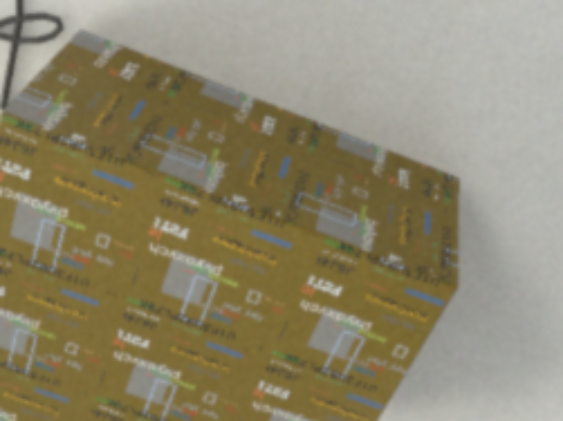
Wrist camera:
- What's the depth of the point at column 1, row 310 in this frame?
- 16.1 inches
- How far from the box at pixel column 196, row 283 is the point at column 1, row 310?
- 3.8 inches
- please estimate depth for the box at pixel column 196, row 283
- 15.0 inches
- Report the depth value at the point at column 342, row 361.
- 15.4 inches
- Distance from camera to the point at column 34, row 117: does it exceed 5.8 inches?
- Yep
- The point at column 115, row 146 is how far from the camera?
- 14.0 inches
